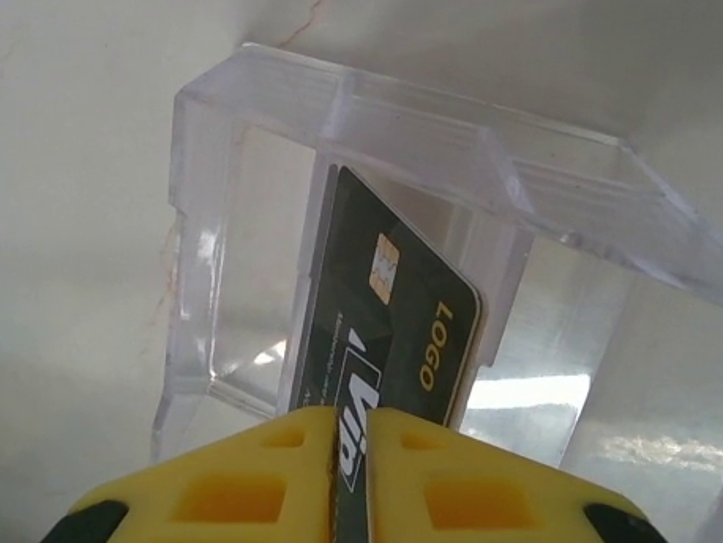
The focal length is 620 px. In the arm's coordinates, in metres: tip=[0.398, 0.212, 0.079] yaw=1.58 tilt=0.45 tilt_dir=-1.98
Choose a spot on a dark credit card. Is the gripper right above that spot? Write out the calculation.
Dark credit card: at (395, 308)
Going straight down, the gripper lands at: (387, 387)
Offset right in the picture ≈ 0.000 m
Offset up in the picture ≈ 0.014 m
Picture right, in the arm's axes = (cos(yaw), sin(yaw)) = (cos(1.58), sin(1.58)) = (-0.009, 1.000)
Picture up, in the arm's axes = (-sin(yaw), cos(yaw)) = (-1.000, -0.009)
Move = offset right * picture right + offset up * picture up = 0.000 * (-0.009, 1.000) + 0.014 * (-1.000, -0.009) = (-0.014, 0.000) m
Target = tip + move = (0.398, 0.212) + (-0.014, 0.000) = (0.384, 0.212) m
Distance to move = sqrt((-0.014)^2 + 0.000^2) = 0.014 m
Lined up (within 0.02 m)? 0.014 < 0.02, so yes
